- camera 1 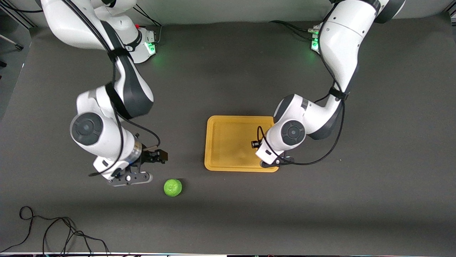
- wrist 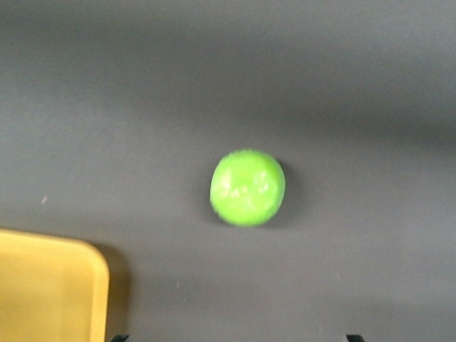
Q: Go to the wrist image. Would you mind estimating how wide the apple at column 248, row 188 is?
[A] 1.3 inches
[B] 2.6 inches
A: [B] 2.6 inches
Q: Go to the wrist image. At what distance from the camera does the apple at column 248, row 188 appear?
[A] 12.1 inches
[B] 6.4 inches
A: [A] 12.1 inches
